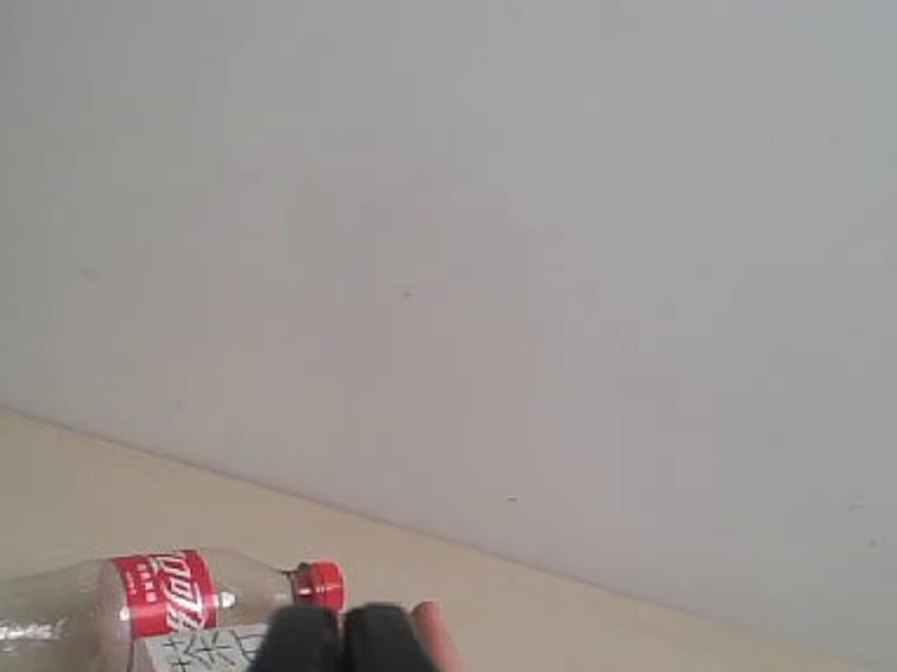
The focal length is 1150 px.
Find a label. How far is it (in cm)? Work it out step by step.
Location: (167, 588)
Opposite edges: (128, 598), (212, 586)
Size in the image = sqrt((212 - 128)**2 + (598 - 586)**2) = 85 px
Real size ~ 4.3 cm
Distance = focal length * real size / size in the image = 1150 * 4.3 / 85 = 58.2 cm
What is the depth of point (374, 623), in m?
0.111
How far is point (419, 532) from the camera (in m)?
0.780
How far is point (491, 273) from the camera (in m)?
0.710
